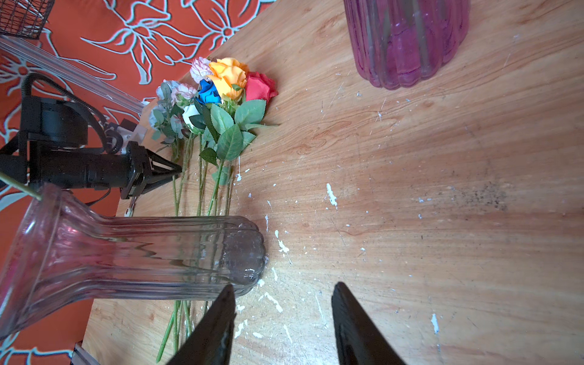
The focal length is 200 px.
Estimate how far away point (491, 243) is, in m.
0.161
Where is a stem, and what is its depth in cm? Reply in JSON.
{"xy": [213, 195], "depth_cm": 36.5}
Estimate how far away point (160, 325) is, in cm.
37.4
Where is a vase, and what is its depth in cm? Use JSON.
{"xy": [408, 36], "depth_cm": 18.2}
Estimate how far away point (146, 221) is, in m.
0.191
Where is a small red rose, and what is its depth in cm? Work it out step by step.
Pixel: (260, 88)
Edges: (245, 85), (275, 88)
Size in pixels = √((275 − 245)² + (88 − 85)²) = 30 px
Physical size ≈ 4.8 cm
Depth = focal length × physical size / size in pixels = 200 × 4.8 / 30 = 32.0 cm
